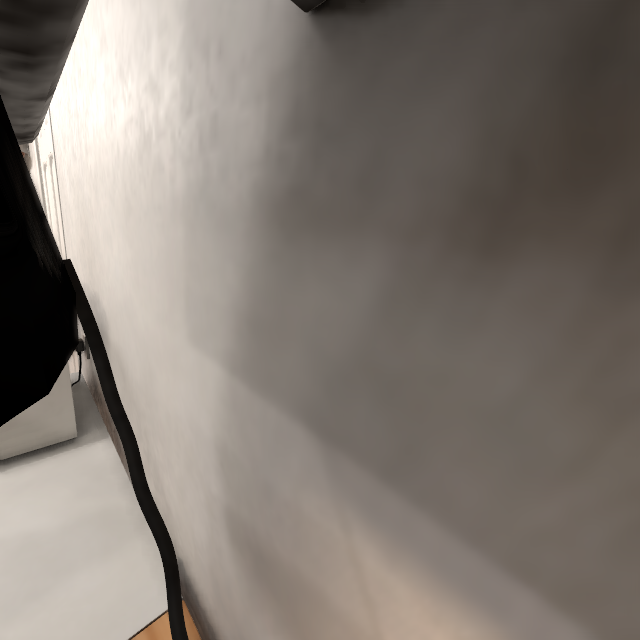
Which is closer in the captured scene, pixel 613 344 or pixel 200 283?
pixel 613 344

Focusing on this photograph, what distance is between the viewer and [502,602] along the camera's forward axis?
5.32 inches

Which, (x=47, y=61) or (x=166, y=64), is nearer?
(x=47, y=61)

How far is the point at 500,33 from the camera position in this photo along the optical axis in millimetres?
112

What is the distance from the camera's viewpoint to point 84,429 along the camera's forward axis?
31.28 inches

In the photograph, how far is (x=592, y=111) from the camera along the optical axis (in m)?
0.10

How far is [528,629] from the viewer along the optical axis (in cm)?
12.9

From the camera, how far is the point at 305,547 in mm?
240

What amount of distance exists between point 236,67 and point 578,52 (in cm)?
23.2

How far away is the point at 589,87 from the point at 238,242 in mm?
229

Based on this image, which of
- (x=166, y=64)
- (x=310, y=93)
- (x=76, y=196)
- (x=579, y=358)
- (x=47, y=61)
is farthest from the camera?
(x=76, y=196)

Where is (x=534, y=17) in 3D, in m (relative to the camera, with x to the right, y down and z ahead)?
(0.077, -0.108, 0.105)

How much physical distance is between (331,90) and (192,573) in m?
0.64

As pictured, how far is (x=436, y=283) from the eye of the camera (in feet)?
0.46

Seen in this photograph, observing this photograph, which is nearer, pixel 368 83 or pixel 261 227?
pixel 368 83

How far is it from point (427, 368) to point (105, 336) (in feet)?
2.84

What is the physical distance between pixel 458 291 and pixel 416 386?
5.3 cm

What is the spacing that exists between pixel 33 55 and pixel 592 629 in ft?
0.86

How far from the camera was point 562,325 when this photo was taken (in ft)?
0.36

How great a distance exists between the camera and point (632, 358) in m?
0.10

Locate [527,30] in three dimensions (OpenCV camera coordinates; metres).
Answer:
(0.075, -0.105, 0.107)

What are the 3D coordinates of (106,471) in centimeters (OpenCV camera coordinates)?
(-48.6, 34.5, 66.8)

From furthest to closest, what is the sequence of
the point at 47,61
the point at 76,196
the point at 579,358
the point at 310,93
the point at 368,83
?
the point at 76,196
the point at 310,93
the point at 368,83
the point at 579,358
the point at 47,61
